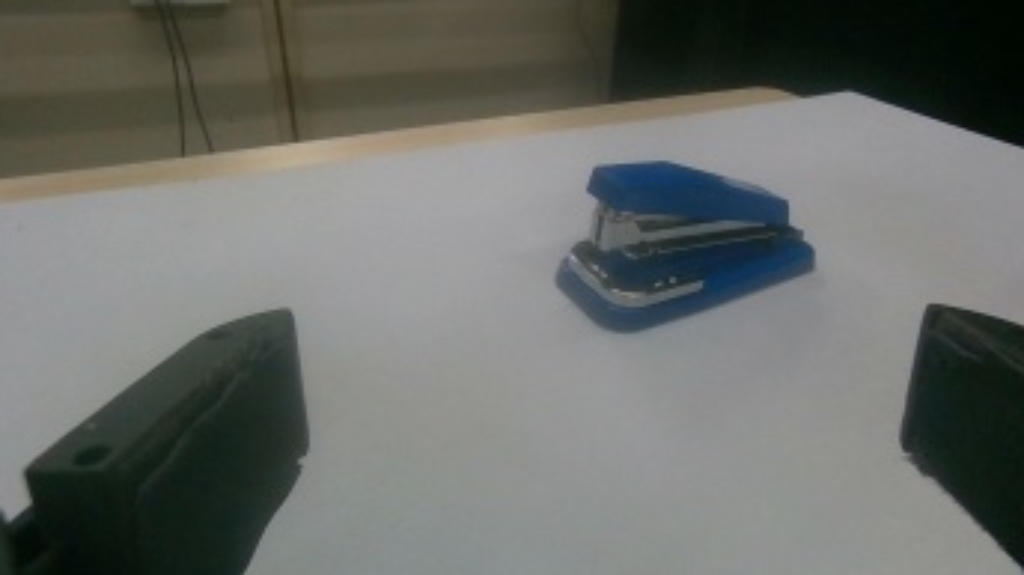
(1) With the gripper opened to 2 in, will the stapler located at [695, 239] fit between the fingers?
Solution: no
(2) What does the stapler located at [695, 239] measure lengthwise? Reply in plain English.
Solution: I make the stapler located at [695, 239] about 4.3 in.
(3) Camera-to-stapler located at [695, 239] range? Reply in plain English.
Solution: Approximately 11.9 in.
